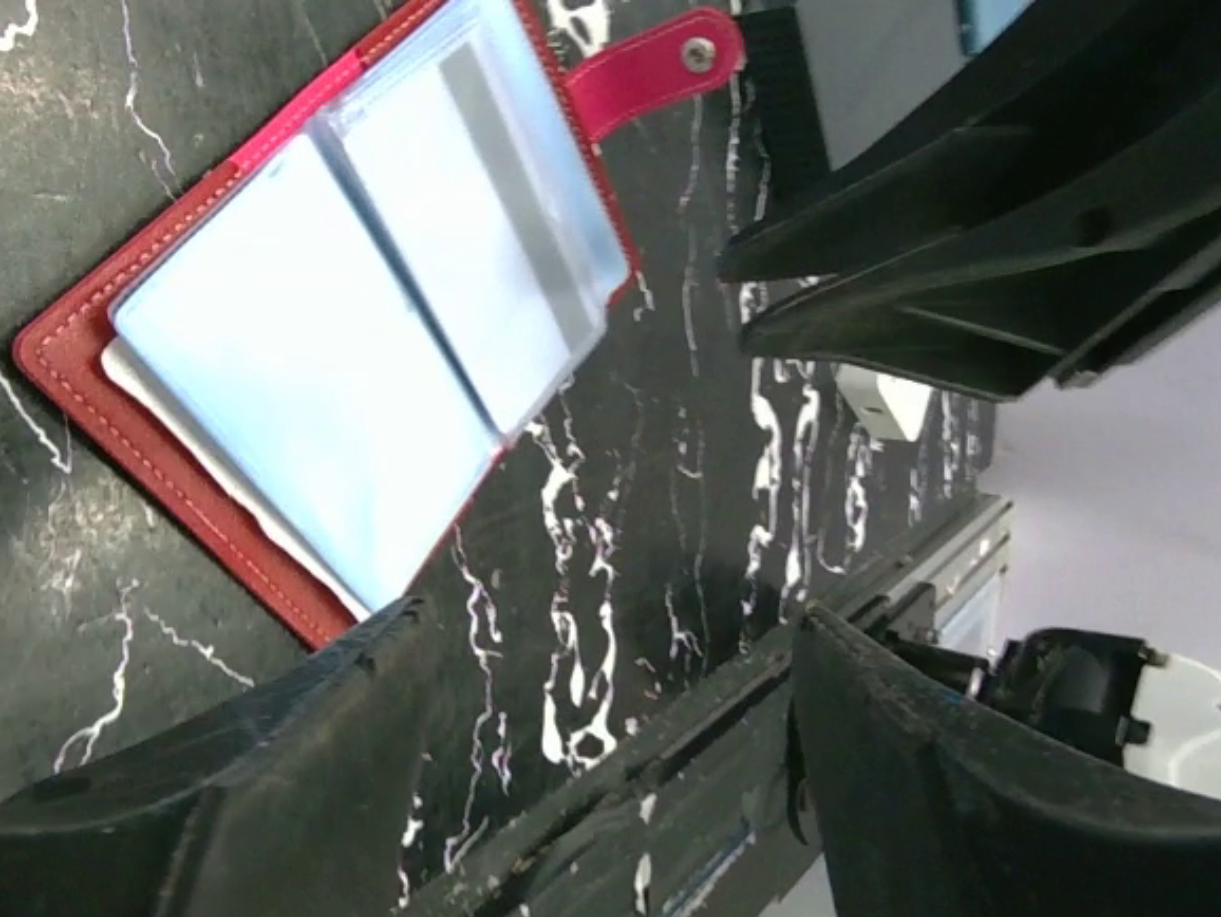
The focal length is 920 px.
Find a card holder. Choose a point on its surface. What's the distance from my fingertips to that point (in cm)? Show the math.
Where the fingertips would meet: pixel (608, 625), depth ≈ 14.9 cm
Card holder: pixel (313, 389), depth ≈ 20.0 cm
Forward = object depth - fingertip depth = 20.0 - 14.9 = 5.1 cm
Right of the fingertips ≈ -6.6 cm
Down from the fingertips ≈ -4.5 cm
Distance = sqrt(forward^2 + right^2 + down^2) = sqrt(5.1^2 + (-6.6)^2 + (-4.5)^2) = 9.5 cm
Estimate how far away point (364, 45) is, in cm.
20.6
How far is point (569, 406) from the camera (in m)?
0.29
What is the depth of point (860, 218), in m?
0.23
